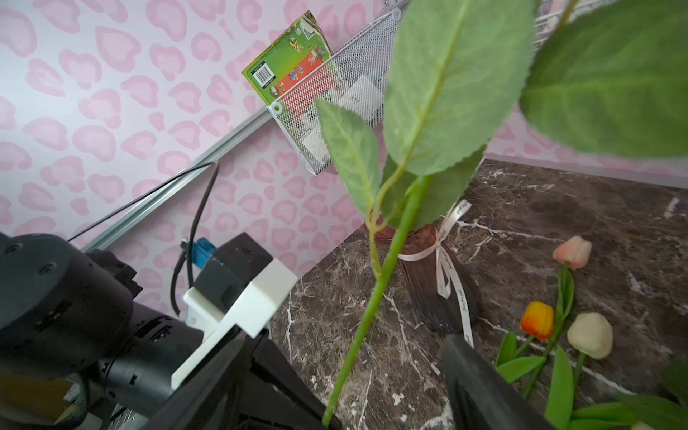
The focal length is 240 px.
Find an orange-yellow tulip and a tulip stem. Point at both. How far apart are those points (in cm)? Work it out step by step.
Orange-yellow tulip: at (538, 317), depth ≈ 31.4 cm
Tulip stem: at (524, 345), depth ≈ 31.8 cm
Gap in the image plane ≈ 4.0 cm
Depth gap = 31.8 - 31.4 = 0.4 cm
Distance = √(gap in the image plane² + depth gap²) = √(4.0² + 0.4²) = 4.0 cm
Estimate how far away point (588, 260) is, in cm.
34.1
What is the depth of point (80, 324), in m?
0.124
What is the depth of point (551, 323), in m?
0.309
